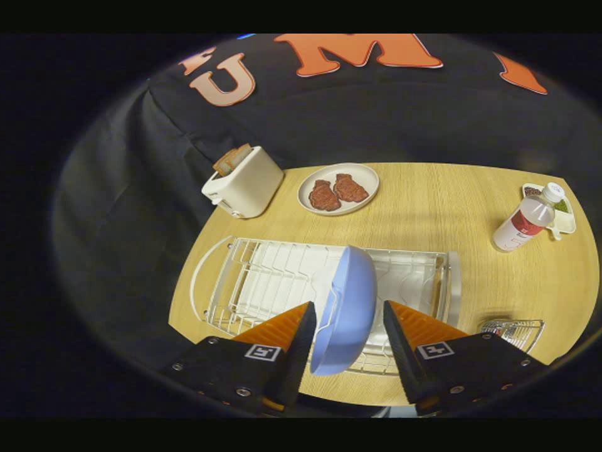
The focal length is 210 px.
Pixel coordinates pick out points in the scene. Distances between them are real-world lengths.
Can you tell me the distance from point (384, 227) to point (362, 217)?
0.054 metres

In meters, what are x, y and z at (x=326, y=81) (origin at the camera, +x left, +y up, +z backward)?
(-0.035, 0.403, -0.376)

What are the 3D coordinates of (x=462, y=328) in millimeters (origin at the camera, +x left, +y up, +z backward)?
(-242, -187, -206)

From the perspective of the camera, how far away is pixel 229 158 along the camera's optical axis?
0.465 meters

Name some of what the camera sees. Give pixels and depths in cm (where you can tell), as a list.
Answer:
- toaster [244,182]: 46.8 cm
- wooden table [468,207]: 30.5 cm
- blue plate [346,308]
- dish rack [261,282]: 41.9 cm
- bottle [528,218]
- small wire basket [515,332]

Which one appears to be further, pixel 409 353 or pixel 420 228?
pixel 420 228

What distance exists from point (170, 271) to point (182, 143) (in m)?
0.669

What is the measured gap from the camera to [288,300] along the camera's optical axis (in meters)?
0.370

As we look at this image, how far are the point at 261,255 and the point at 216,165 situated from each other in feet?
0.925

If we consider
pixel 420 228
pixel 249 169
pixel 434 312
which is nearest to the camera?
pixel 434 312

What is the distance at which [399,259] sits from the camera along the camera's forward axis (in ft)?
1.025

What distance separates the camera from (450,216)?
0.318 metres

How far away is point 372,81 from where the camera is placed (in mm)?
338

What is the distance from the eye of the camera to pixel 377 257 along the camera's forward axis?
0.332m

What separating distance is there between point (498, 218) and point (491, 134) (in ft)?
0.861

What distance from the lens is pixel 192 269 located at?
1.888 feet

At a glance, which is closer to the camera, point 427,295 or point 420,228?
point 427,295

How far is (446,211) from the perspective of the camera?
1.076 ft
